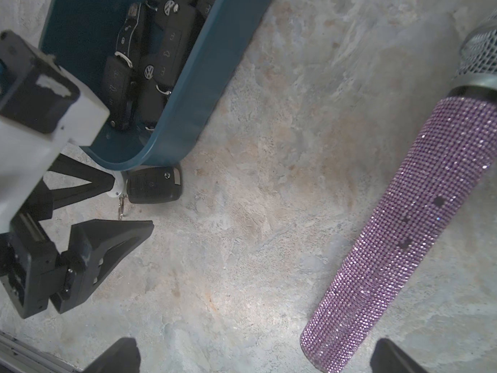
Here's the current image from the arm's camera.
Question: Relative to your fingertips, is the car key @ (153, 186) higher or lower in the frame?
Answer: Higher.

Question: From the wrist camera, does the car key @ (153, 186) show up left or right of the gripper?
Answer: Left.

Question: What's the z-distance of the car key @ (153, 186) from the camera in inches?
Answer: 9.9 in.

